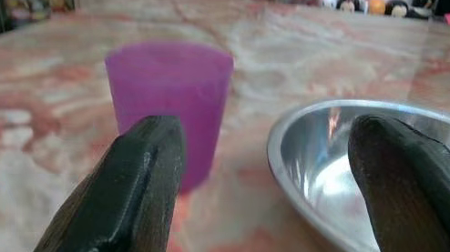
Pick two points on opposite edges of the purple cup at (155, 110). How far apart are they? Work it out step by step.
True size: about 6.6 cm
Edges: (113, 101), (220, 125)
Apparent size = sqrt((220 - 113)^2 + (125 - 101)^2) = 110 px
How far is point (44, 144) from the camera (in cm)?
28.0
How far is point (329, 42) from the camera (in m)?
0.642
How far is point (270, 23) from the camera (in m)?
0.737
